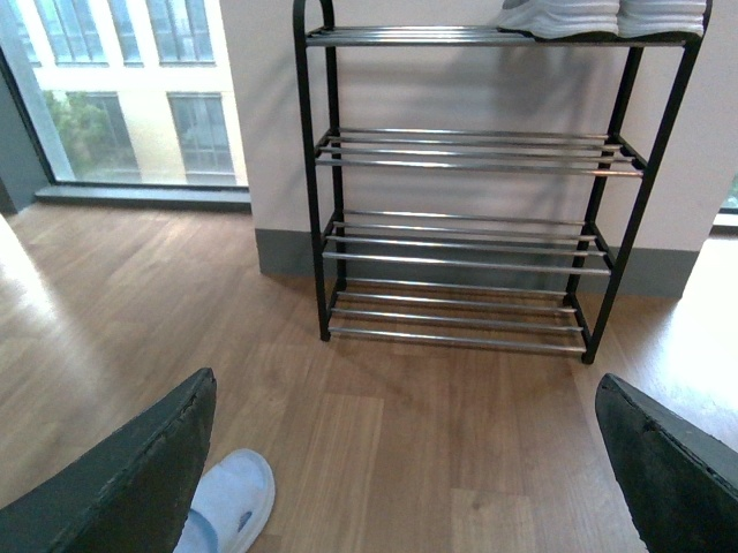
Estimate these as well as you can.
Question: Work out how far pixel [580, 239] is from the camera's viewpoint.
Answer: 86.8 centimetres

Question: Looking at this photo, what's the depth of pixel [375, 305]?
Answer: 98.9 centimetres

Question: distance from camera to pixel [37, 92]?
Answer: 139.8 centimetres

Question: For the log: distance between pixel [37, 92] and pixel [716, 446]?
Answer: 181.3 centimetres

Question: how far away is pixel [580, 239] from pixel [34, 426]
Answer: 100.1 centimetres

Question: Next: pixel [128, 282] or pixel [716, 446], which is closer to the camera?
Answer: Pixel [716, 446]

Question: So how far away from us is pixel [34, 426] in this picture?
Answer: 73.1 centimetres

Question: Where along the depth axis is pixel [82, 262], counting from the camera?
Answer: 116.3 centimetres

